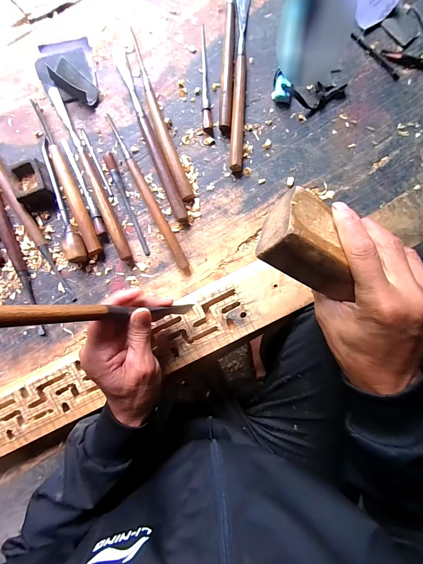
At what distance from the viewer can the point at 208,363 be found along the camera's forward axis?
1.639 feet

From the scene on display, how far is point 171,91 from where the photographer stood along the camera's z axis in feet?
1.21

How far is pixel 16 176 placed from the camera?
1.153 ft

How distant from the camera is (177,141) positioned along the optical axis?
1.216 feet

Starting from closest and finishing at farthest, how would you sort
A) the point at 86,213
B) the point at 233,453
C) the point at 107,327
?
the point at 107,327
the point at 233,453
the point at 86,213

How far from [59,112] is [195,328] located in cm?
36.1

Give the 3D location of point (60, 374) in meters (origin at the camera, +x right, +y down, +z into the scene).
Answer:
(-0.201, 0.123, 0.342)

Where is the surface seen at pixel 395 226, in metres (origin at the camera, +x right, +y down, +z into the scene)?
(0.262, -0.079, 0.365)

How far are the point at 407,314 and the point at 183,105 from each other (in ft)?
1.24

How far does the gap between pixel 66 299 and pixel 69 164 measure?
7.57 inches

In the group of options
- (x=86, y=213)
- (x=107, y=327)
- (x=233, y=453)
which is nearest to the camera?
(x=107, y=327)

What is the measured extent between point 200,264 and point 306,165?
206mm

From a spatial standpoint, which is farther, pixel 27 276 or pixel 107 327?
pixel 27 276

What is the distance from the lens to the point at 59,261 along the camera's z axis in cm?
37.2

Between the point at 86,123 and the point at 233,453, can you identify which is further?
the point at 86,123

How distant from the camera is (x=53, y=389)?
0.34m

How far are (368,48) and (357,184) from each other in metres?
0.19

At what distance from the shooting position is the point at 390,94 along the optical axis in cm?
36.3

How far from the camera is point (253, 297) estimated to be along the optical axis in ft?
1.10

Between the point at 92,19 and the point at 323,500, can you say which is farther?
the point at 92,19

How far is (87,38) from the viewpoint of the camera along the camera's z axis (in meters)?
0.37

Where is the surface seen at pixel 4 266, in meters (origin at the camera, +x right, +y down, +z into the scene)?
(-0.299, -0.022, 0.373)

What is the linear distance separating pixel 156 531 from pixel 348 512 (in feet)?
0.63
